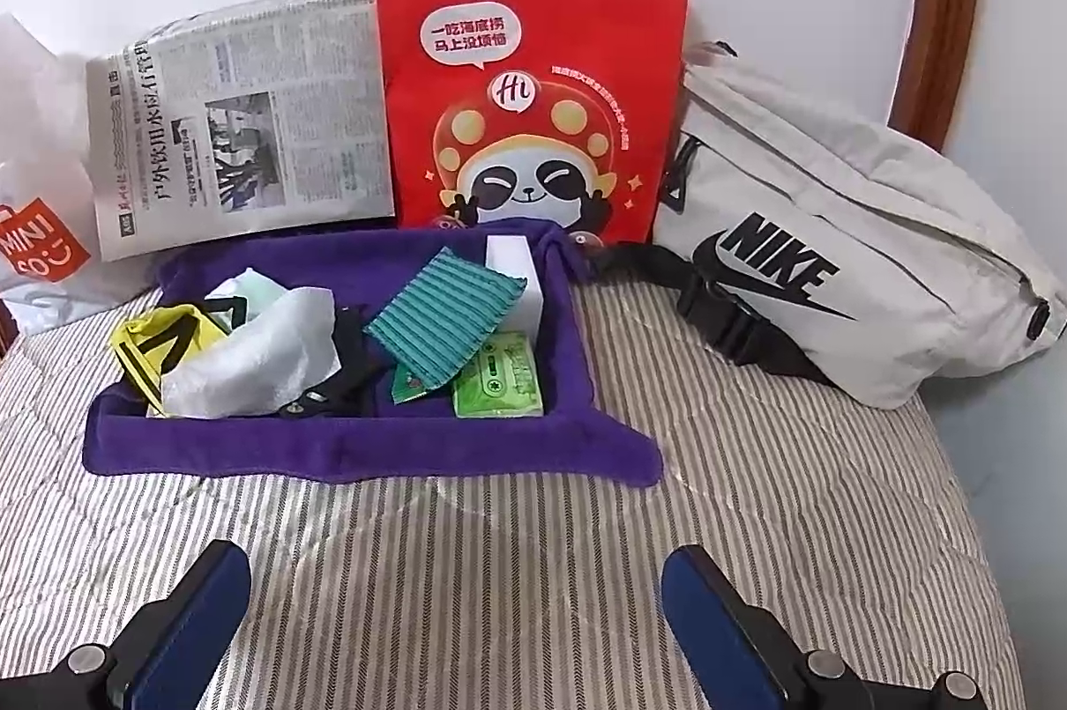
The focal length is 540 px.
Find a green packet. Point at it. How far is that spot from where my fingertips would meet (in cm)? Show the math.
Where the fingertips would meet: at (461, 546), depth ≈ 12.9 cm
Green packet: at (496, 385), depth ≈ 33.5 cm
Forward = object depth − fingertip depth = 33.5 − 12.9 = 20.6 cm
Right of the fingertips ≈ 2.4 cm
Down from the fingertips ≈ -4.4 cm
Total distance = √(forward² + right² + down²) = √(20.6² + 2.4² + (-4.4)²) = 21.2 cm
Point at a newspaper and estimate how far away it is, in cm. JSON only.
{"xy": [242, 119], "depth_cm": 38.2}
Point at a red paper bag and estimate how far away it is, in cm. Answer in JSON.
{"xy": [531, 67], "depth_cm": 35.0}
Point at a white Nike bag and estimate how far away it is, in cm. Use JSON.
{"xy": [839, 226], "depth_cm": 31.0}
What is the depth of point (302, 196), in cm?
43.0
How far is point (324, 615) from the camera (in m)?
0.274
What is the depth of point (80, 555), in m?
0.294
